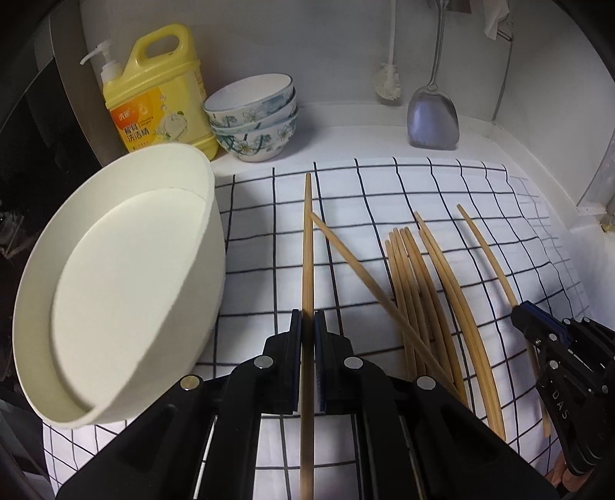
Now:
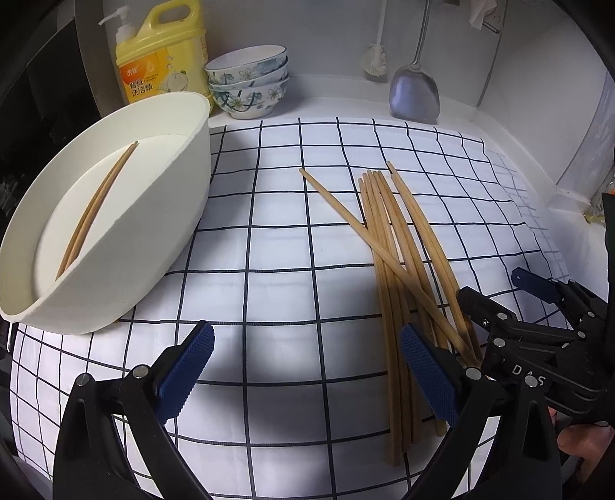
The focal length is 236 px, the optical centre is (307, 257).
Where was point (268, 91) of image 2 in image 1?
[277, 132]
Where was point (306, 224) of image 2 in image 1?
[335, 306]
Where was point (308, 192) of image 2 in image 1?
[333, 264]
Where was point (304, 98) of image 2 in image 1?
[315, 129]
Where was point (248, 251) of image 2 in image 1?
hidden
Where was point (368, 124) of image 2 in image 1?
[389, 165]
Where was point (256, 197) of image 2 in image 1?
[278, 274]
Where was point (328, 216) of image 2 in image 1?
[357, 293]
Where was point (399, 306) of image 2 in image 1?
hidden
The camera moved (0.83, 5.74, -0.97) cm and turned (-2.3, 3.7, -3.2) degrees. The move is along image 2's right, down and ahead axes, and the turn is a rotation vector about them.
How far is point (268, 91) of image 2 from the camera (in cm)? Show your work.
Match in image 1: (277, 132)
Lens distortion: too large to triangulate
Estimated depth ≈ 25.1 cm
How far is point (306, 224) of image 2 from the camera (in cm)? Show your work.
Match in image 1: (335, 306)
Lens distortion: small
With the camera's turn undone = (335, 306) rotated by (2.3, -3.7, 3.2) degrees = (317, 297)
Disparity in y = 297 - 224 = 73 px
Pixels from centre = 297 - 257 = 40 px
Depth = (focal length · move down - pixels from centre · move ahead) / disparity = (236 · 5.74 - 40 · (-0.97)) / 73 = (1354.64 - (-38.8)) / 73 = 1393.44 / 73 = 19.1 cm
